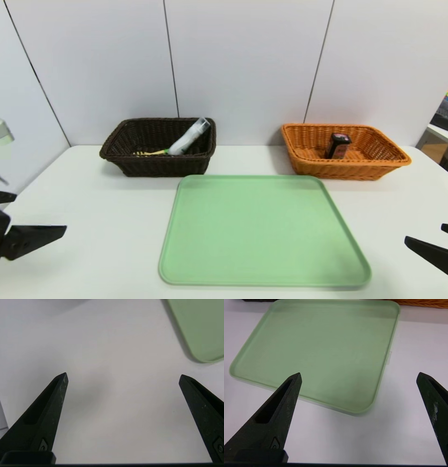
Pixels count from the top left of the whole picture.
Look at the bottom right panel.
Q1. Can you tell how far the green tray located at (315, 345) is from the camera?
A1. ~35.7 centimeters.

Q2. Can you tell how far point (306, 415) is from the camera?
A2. ~29.2 centimeters.

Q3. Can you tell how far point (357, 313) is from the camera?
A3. ~36.1 centimeters.

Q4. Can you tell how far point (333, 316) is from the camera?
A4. ~38.1 centimeters.

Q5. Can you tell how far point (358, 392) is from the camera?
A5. ~27.7 centimeters.

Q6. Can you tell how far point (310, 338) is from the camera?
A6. ~37.3 centimeters.

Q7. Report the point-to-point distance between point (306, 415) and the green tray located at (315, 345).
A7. ~16.3 centimeters.

